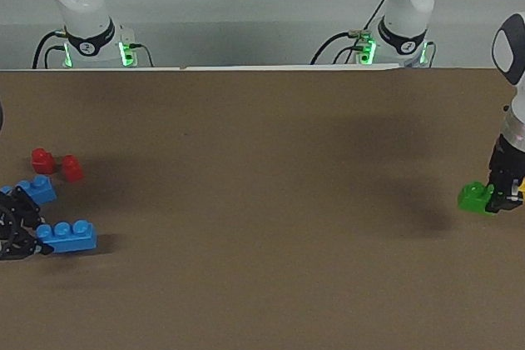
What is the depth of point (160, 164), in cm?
107.7
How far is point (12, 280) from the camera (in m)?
0.920
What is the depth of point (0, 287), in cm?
91.4
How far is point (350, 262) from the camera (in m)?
0.954
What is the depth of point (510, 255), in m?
0.965
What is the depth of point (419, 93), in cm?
120.1
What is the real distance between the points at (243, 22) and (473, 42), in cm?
92.8
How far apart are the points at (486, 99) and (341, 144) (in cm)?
38.1
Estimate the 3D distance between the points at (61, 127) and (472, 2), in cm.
154.3
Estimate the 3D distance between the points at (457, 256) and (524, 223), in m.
0.166
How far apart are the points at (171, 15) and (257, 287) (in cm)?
126.0
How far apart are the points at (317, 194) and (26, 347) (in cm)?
59.7
